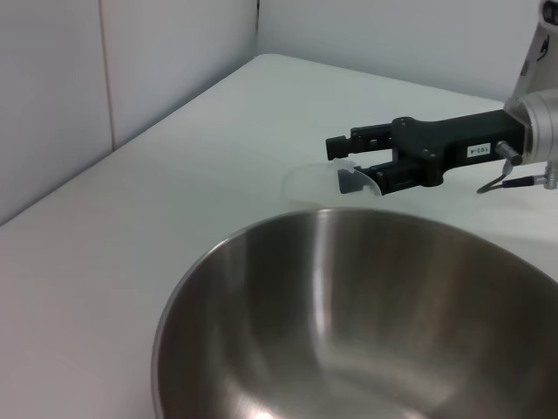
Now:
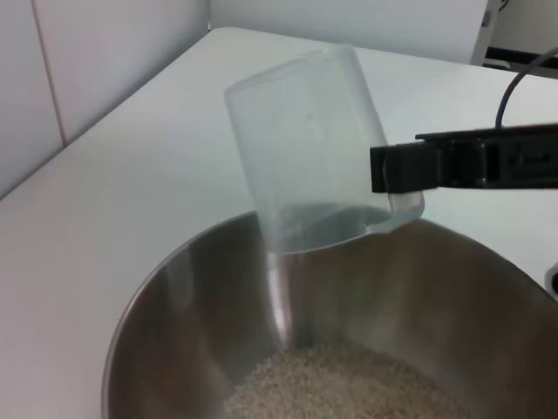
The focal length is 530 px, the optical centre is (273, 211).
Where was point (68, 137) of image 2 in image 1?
[117, 142]
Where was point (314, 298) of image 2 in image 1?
[352, 306]
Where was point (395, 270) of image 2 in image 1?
[436, 283]
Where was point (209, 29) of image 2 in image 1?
[256, 54]
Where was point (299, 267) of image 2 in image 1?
[340, 273]
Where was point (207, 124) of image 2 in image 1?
[250, 139]
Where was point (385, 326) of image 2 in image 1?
[422, 340]
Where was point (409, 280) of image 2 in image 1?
[450, 295]
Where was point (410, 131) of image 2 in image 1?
hidden
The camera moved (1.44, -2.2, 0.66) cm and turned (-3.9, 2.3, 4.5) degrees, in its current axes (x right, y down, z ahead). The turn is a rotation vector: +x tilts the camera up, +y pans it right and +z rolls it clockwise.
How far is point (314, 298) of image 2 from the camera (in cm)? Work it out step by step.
Same point in image 1: (352, 306)
Lens distortion: small
Corrected for the turn = (352, 306) rotated by (3.9, -2.3, -4.5) degrees = (335, 263)
Disparity in y = 263 - 298 = -35 px
Pixels from centre = 263 - 211 = 52 px
Depth = (focal length * move down - pixels from centre * move ahead) / disparity = (530 * (-2.2) - 52 * 0.66) / (-35) = (-1166 - 34.32) / (-35) = -1200.32 / (-35) = 34.3 cm
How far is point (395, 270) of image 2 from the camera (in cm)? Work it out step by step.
Same point in image 1: (436, 283)
Lens distortion: small
Corrected for the turn = (436, 283) rotated by (3.9, -2.3, -4.5) degrees = (416, 234)
Disparity in y = 234 - 270 = -36 px
Pixels from centre = 234 - 211 = 23 px
Depth = (focal length * move down - pixels from centre * move ahead) / disparity = (530 * (-2.2) - 23 * 0.66) / (-36) = (-1166 - 15.18) / (-36) = -1181.18 / (-36) = 32.8 cm
